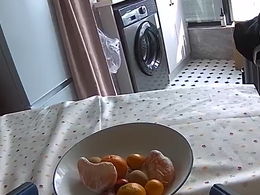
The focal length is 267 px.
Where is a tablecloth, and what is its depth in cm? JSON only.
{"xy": [233, 127], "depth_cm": 44.8}
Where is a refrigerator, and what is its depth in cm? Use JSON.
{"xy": [0, 21], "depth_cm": 101.9}
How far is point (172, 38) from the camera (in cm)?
245.9
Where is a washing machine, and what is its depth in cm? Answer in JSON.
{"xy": [144, 46], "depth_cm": 200.9}
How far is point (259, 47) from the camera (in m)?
1.10
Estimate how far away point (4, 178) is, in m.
0.47
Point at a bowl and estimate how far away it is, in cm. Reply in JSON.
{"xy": [180, 151], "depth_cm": 38.6}
